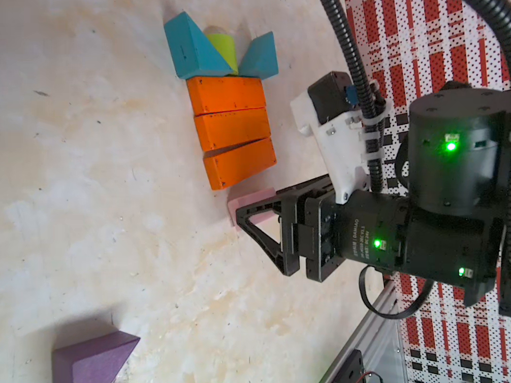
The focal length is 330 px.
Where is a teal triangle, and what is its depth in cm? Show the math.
Position in the image: (195, 56)
Edge pixels: (174, 67), (208, 40)
Size in pixels = √((208 - 174)² + (67 - 40)²) = 43 px
True size ≈ 3.5 cm
Distance = focal length × true size / size in pixels = 330 × 3.5 / 43 = 26.9 cm
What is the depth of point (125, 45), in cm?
24.0
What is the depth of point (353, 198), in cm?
25.7
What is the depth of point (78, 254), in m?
0.210
